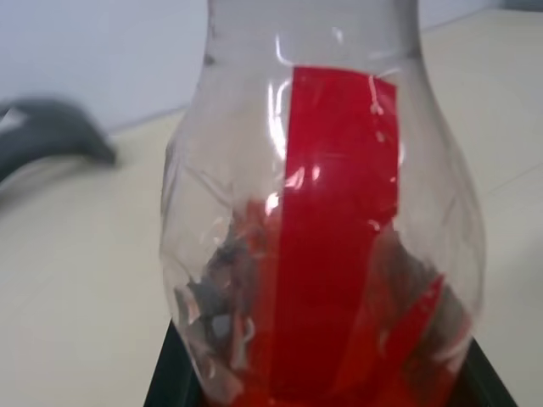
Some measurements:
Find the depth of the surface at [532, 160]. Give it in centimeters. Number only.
30
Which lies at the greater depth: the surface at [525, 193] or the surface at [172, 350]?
surface at [525, 193]
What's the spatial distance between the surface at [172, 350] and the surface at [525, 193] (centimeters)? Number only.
31
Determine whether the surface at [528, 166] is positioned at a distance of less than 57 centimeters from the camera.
yep
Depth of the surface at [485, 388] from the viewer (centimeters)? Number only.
6
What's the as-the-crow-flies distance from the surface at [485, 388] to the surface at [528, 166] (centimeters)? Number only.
31
